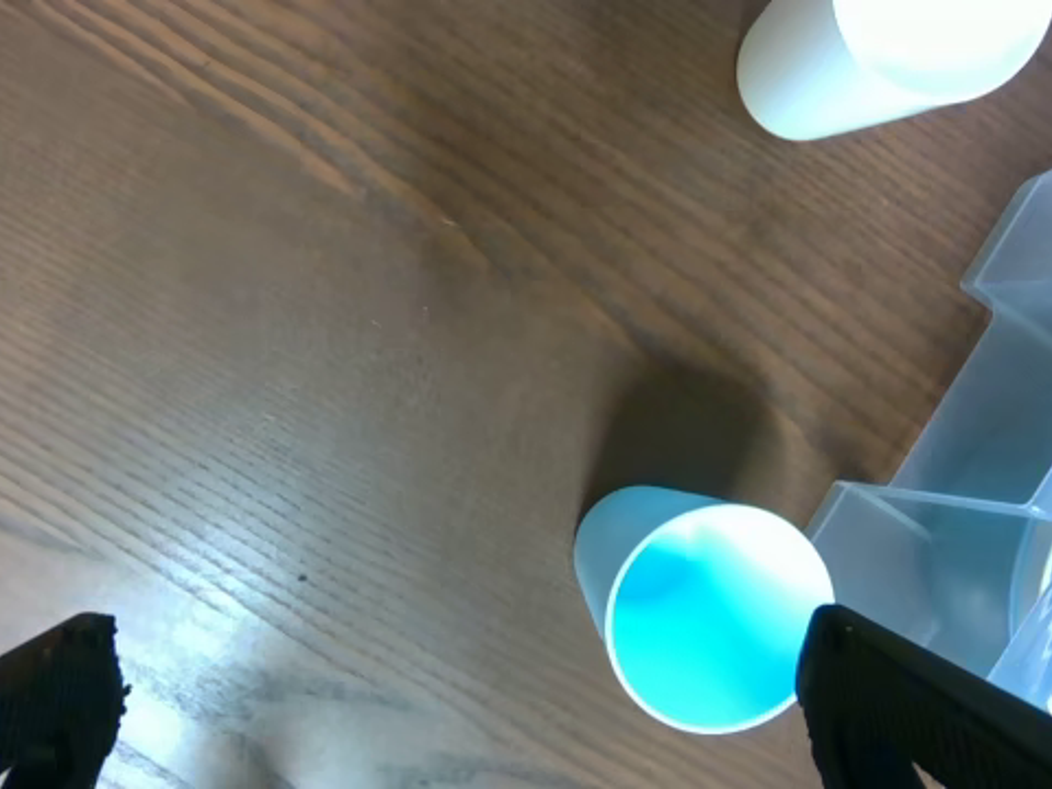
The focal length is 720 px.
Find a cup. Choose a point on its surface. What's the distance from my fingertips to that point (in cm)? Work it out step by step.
Where the fingertips would meet: pixel (437, 647), depth ~ 9.5 cm
Cup: pixel (851, 64), depth ~ 22.3 cm
Ahead = object depth - fingertip depth = 22.3 - 9.5 = 12.8 cm
Right of the fingertips ~ 13.0 cm
Down from the fingertips ~ -13.8 cm
Total distance = sqrt(ahead**2 + right**2 + down**2) = sqrt(12.8**2 + 13.0**2 + (-13.8)**2) = 22.9 cm
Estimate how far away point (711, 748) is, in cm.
32.3
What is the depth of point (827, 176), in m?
0.308
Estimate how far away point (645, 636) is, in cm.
28.9
